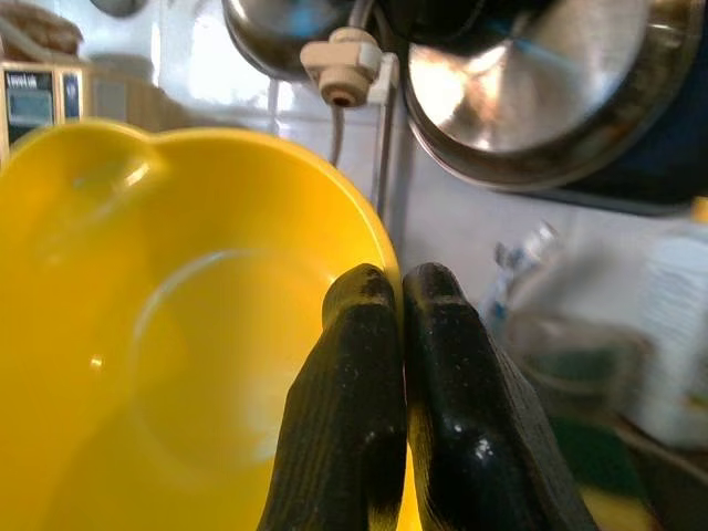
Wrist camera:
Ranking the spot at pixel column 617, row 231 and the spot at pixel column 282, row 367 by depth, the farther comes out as the spot at pixel column 617, row 231.
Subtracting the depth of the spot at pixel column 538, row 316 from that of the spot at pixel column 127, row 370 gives -35.0 cm.
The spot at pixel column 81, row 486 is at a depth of 13.9 cm.
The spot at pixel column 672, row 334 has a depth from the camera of 41.0 cm.
